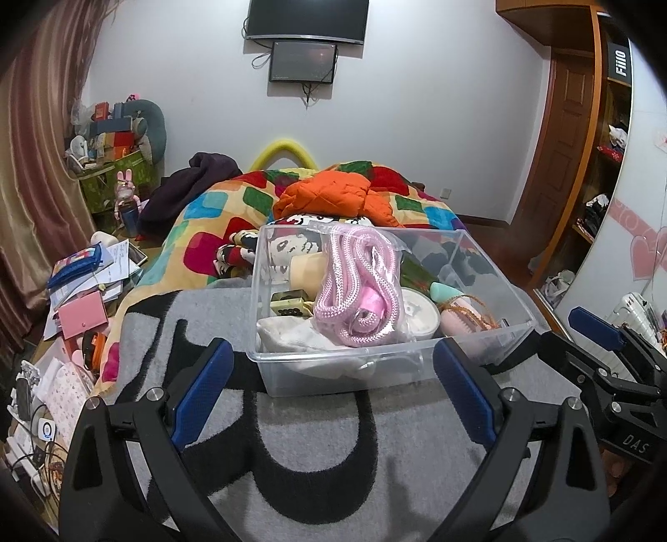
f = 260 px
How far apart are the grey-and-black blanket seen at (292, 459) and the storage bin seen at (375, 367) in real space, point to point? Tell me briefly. approx 3.8 inches
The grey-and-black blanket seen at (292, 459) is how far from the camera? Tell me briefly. Depth: 5.9 inches.
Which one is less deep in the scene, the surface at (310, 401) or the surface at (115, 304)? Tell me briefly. Going with the surface at (310, 401).
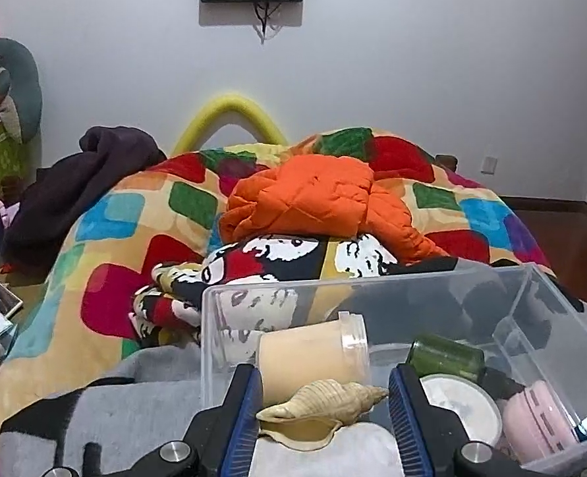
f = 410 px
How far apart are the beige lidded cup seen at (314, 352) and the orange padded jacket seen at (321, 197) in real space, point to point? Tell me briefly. approx 10.4 inches
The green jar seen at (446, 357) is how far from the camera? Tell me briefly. Depth: 9.6 inches.
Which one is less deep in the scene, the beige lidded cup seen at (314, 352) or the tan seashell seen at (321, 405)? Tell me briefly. Going with the tan seashell.
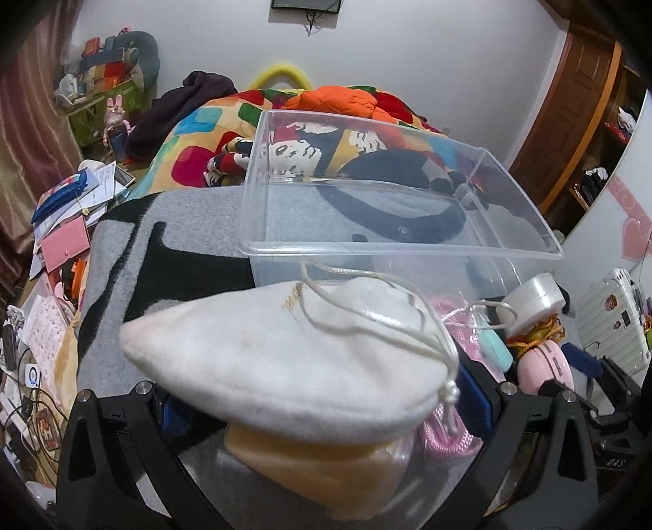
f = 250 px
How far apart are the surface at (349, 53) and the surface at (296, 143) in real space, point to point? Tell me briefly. approx 61.8 inches
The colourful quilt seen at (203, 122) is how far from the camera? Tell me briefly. Depth: 22.1 inches.
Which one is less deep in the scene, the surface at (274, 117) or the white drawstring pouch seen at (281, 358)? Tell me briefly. Going with the white drawstring pouch seen at (281, 358).
